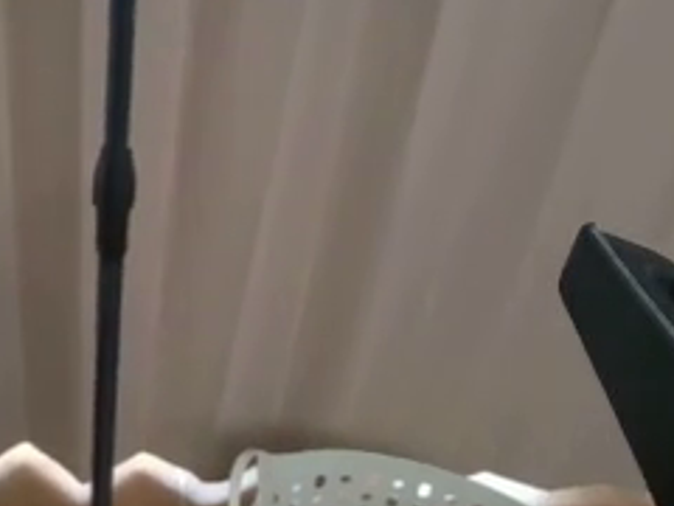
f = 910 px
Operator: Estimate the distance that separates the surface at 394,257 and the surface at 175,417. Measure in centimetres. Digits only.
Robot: 44.0
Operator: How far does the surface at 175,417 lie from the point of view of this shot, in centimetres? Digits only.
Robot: 141.4
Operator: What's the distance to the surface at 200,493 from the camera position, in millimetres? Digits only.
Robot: 1492
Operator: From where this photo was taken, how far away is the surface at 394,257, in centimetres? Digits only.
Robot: 127.0
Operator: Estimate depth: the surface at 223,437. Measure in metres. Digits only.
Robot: 1.434
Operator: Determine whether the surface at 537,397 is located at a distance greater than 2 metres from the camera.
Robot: No.
